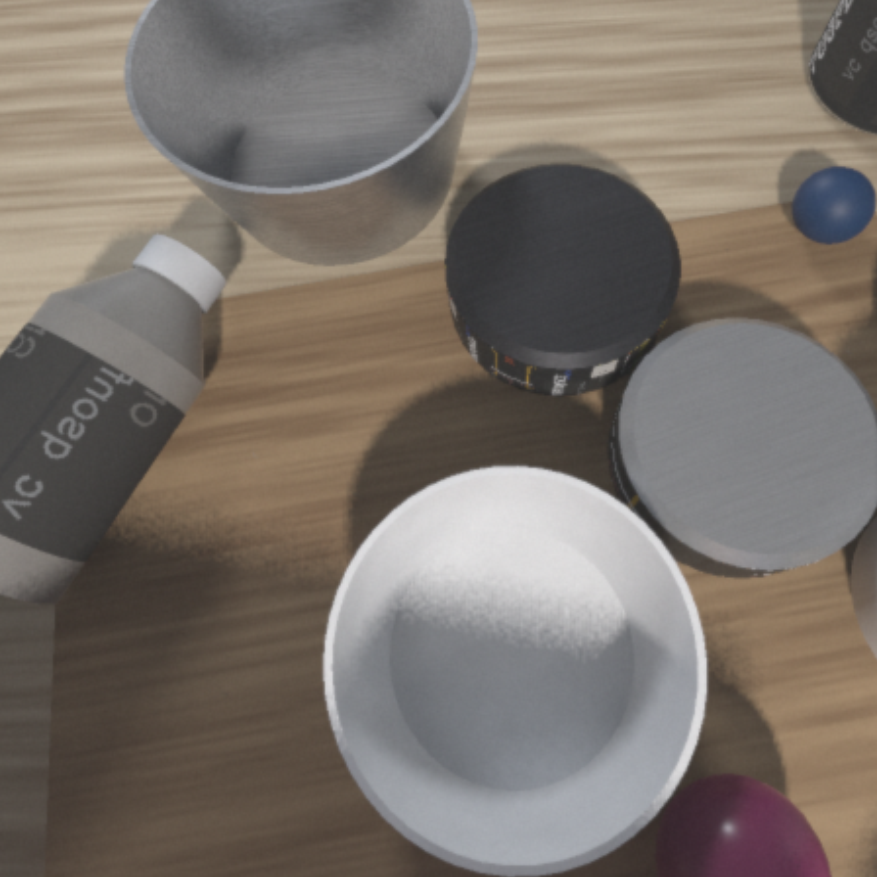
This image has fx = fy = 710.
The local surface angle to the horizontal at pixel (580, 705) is 0°.
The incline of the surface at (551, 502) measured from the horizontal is 80°.
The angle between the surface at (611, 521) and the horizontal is 81°.
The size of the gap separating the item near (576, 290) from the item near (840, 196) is 5.6 centimeters.
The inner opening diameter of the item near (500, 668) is 9.8 centimeters.
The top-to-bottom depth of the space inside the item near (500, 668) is 4.7 centimeters.
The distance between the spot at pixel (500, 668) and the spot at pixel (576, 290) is 13.0 centimeters.
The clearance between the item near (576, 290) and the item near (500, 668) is 4.3 centimeters.
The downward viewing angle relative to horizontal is 73°.
